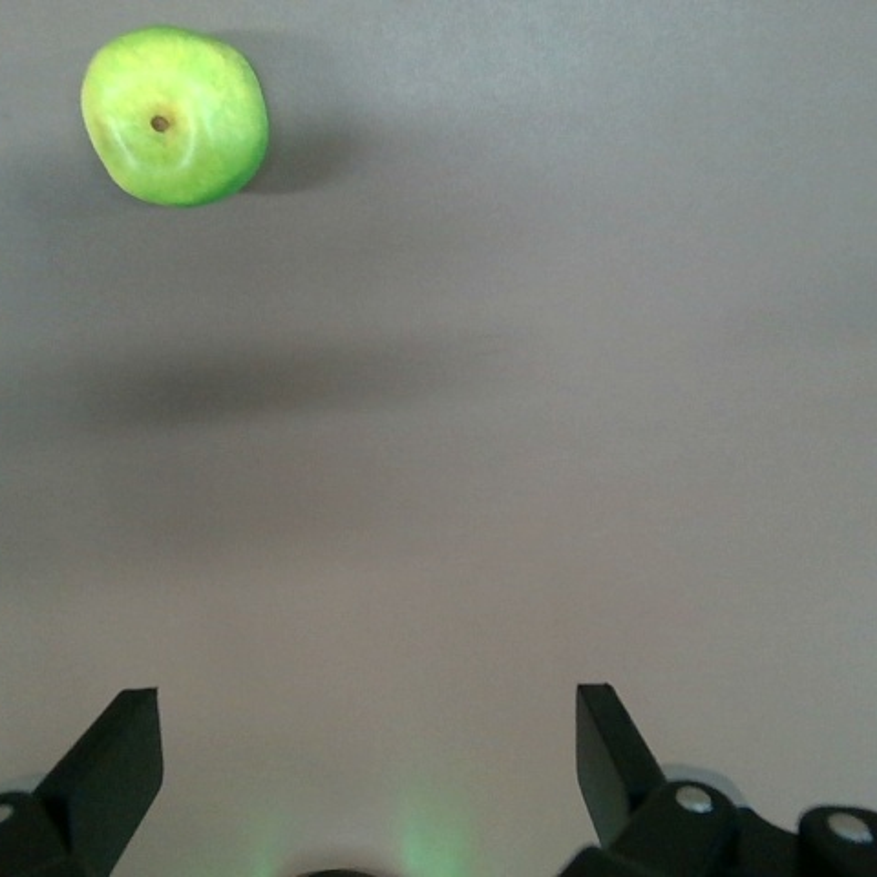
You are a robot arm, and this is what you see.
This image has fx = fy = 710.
What distance separates the apple from the camera (cm)? Just the number.

30.9

How far left or right of the fingertips is the apple (cm)? Just the number. Count right as positive.

-9.3

Need the vertical delta between the gripper's pointing axis and the apple in gripper coordinates. Give it in cm. Just the number. Use signs: + is up.

18.6

